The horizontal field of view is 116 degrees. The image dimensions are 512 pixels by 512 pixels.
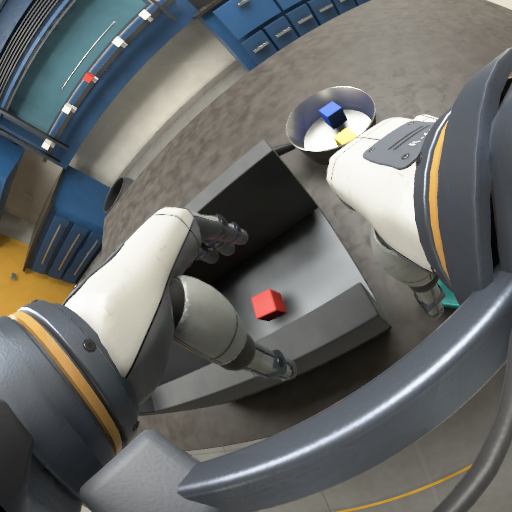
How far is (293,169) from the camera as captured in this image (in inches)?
19.13

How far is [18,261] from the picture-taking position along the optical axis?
2.621 m

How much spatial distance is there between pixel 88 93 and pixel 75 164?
1.336 m

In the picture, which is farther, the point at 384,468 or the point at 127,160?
the point at 127,160

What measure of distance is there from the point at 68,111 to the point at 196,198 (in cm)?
268.8

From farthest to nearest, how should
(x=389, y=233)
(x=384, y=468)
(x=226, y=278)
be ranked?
(x=384, y=468) > (x=226, y=278) > (x=389, y=233)

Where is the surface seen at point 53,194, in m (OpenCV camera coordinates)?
(-2.336, -0.710, 2.198)

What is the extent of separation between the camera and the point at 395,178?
68mm

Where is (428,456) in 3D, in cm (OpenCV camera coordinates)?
(72.3, 84.0, 64.0)

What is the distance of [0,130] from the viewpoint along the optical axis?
1.487m

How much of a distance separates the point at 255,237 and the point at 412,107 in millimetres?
406

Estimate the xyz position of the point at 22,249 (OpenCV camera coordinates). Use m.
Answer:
(-3.663, -0.102, 2.762)

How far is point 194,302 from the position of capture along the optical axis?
9.6cm

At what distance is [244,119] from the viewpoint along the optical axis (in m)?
0.649

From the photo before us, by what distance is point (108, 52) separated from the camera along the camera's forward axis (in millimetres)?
1653

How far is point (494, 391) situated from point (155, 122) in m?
4.080

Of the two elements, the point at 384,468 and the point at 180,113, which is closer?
the point at 384,468

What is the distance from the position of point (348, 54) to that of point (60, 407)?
81.8 centimetres

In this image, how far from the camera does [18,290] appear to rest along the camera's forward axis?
244.2cm

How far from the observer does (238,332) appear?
0.365 ft

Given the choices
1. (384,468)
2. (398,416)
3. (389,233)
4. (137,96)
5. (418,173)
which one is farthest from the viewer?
(137,96)

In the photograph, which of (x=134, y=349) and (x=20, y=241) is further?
(x=20, y=241)

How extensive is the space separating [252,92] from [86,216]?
280.9 cm
